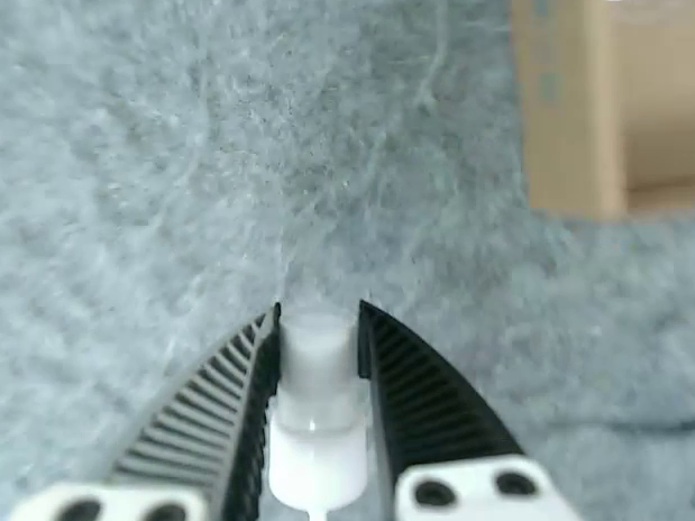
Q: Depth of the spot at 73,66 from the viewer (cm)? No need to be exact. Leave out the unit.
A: 16
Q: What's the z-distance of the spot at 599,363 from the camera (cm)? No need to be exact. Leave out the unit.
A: 18
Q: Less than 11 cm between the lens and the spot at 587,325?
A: Nope
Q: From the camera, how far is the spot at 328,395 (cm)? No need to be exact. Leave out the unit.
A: 12
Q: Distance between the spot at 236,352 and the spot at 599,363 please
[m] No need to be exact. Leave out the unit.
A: 0.13
